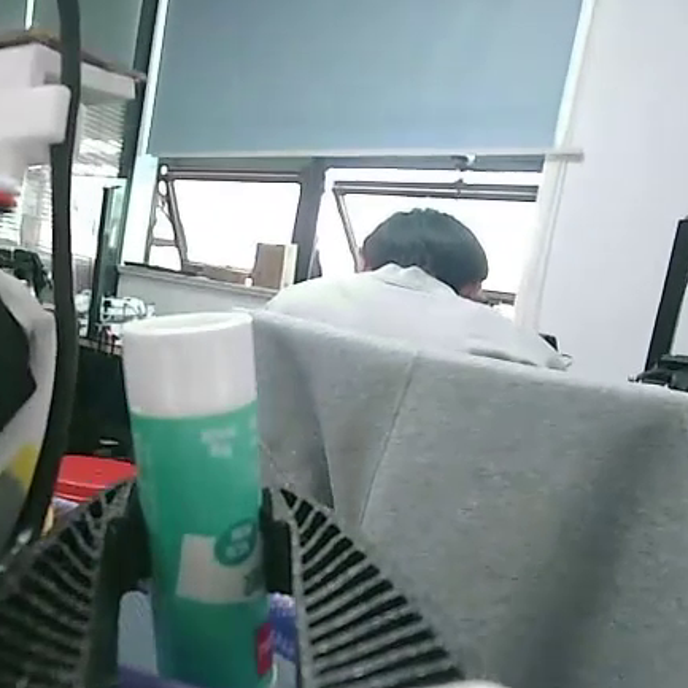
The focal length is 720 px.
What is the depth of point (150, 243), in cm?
275.1
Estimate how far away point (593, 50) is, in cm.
194.5
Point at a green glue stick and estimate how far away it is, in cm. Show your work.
Position in the image: (188, 364)
Endpoints: (143, 511), (259, 503)
Span in pixels = √((259 - 143)² + (511 - 503)²) = 116 px
Real span ≈ 2.0 cm
Depth = focal length · real span / span in pixels = 720 · 2.0 / 116 = 12.4 cm
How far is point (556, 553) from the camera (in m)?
0.535
